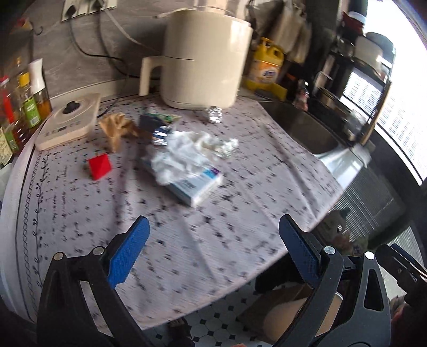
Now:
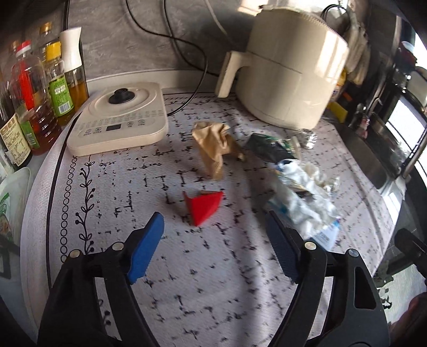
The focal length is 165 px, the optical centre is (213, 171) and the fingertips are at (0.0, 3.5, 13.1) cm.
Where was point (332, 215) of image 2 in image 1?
[200, 165]
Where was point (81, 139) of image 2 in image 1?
[42, 139]
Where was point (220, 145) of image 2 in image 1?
[115, 126]
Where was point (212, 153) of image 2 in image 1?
[111, 133]
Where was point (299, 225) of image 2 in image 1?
[158, 172]
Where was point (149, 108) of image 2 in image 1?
[85, 113]
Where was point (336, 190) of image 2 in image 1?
[232, 151]
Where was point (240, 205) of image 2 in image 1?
[126, 165]
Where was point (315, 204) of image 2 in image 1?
[179, 156]
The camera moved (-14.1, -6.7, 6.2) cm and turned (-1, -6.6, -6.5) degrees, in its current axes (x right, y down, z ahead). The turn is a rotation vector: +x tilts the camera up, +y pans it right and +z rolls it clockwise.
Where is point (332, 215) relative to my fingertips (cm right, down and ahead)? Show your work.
Match in image 1: (200, 165)
Lens distortion: too large to triangulate
Depth ≈ 16.1 cm
Right of the camera ≈ 15.0 cm
Down from the camera ≈ 5.6 cm
Offset = (right, down, depth) - fingertips = (15.0, 5.6, 16.1) - (0.0, 3.5, 13.1) = (15.0, 2.1, 3.0) cm
Is that point where the fingertips would close? no
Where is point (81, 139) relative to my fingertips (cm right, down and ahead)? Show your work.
Match in image 1: (42, 139)
Lens distortion: too large to triangulate
Depth ≈ 18.3 cm
Right of the camera ≈ -19.7 cm
Down from the camera ≈ -4.7 cm
Offset = (right, down, depth) - fingertips = (-19.7, -4.7, 18.3) - (0.0, 3.5, 13.1) = (-19.7, -8.2, 5.2) cm
Is that point where the fingertips would close? no
